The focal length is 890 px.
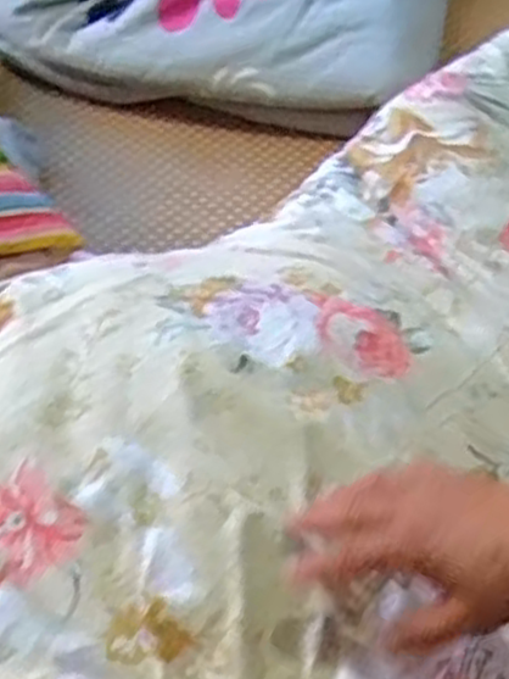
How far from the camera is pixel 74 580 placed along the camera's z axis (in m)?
0.53

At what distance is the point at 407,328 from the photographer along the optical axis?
68.6cm

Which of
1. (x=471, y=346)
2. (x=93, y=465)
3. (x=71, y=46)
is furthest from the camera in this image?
(x=71, y=46)

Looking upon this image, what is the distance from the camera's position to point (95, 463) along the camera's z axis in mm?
551

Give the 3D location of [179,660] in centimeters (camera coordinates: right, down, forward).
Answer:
(-4.1, 18.0, 50.8)

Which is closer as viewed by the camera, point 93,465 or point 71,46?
point 93,465

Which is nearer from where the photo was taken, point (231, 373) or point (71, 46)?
point (231, 373)

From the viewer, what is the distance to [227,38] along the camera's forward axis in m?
0.99

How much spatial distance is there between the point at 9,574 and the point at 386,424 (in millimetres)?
257

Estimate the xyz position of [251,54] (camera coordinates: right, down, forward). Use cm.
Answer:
(-0.2, -32.0, 98.9)

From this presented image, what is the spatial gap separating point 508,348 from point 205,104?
1.627 feet

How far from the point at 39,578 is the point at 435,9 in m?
0.81

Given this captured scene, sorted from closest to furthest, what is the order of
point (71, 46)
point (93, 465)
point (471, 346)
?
1. point (93, 465)
2. point (471, 346)
3. point (71, 46)

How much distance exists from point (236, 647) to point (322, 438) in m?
0.14

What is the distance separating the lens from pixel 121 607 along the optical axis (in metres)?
0.52

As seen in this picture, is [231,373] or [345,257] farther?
[345,257]

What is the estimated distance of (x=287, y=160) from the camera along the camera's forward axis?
3.303ft

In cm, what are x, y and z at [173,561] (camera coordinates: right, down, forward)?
(-4.6, 12.9, 52.5)

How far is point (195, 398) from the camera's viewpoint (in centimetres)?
57.2

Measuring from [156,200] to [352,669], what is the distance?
24.22 inches

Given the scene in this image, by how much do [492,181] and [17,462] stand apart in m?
0.48

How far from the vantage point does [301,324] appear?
2.091 ft

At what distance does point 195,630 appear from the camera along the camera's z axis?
0.51 metres
